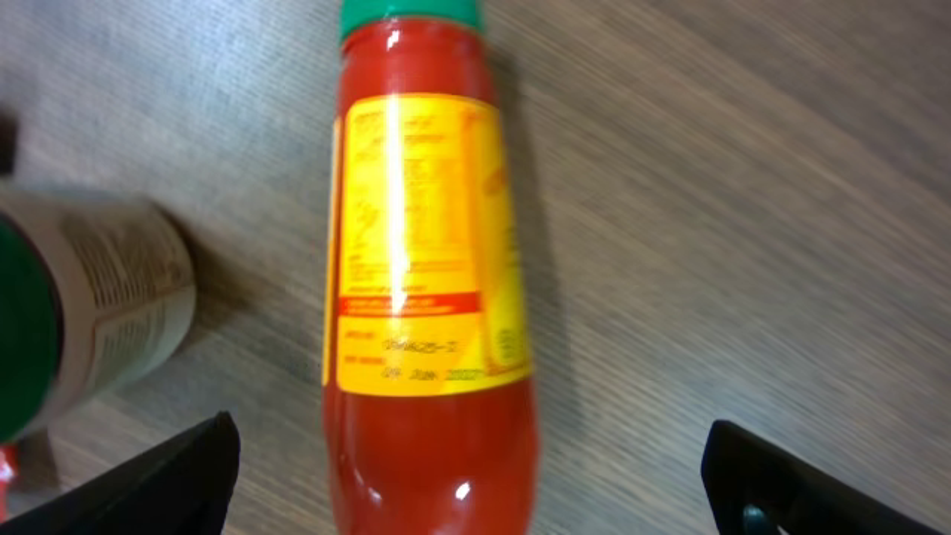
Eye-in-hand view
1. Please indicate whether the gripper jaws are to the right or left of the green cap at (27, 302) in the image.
Right
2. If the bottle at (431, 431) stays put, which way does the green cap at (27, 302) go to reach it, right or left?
Right
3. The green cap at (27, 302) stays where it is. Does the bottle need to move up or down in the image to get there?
Up
